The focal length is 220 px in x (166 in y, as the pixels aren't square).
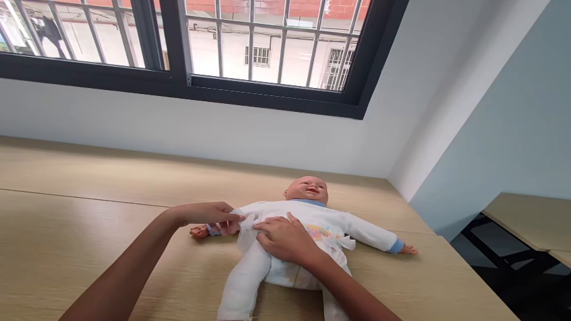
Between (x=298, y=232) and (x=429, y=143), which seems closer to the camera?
(x=298, y=232)

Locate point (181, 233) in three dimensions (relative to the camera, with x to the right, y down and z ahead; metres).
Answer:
(-0.226, 0.212, 0.454)

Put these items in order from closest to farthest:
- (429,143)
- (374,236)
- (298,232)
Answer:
(298,232)
(374,236)
(429,143)

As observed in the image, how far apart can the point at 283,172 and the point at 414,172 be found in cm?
44.6

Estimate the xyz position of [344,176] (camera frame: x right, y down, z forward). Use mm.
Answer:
(247, 93, 902)

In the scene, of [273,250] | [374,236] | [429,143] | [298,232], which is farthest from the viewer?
[429,143]

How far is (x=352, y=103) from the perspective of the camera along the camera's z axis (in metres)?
0.764

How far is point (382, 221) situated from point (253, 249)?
0.401m

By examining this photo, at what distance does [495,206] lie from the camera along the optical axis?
0.679m

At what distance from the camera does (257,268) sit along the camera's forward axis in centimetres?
30.5

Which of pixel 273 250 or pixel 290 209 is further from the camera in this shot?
pixel 290 209

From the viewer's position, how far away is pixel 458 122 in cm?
58.0

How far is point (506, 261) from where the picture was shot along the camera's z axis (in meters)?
0.705

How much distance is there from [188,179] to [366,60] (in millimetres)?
718

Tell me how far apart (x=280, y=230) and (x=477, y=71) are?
0.691 metres

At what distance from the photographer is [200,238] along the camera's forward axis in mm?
434

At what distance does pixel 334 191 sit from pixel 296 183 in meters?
0.256

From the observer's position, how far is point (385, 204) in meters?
0.679

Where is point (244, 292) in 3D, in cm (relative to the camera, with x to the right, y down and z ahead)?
(-5.6, 24.3, 27.2)

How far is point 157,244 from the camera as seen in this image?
0.942ft

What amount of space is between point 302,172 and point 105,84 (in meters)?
0.719

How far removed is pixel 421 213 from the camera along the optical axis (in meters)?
0.724
